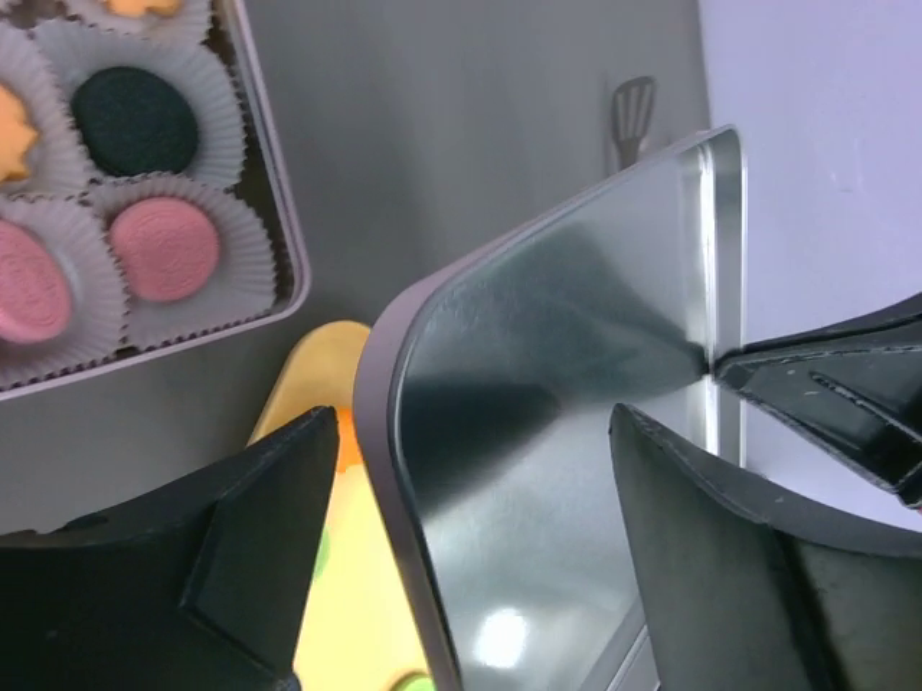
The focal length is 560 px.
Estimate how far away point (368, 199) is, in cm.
32.8
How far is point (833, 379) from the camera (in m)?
0.22
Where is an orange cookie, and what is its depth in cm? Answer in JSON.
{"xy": [26, 137], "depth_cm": 20.2}
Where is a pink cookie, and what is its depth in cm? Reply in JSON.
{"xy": [164, 241], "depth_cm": 23.1}
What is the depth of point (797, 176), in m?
0.66
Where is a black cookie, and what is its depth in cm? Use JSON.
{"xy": [139, 128], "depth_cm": 22.8}
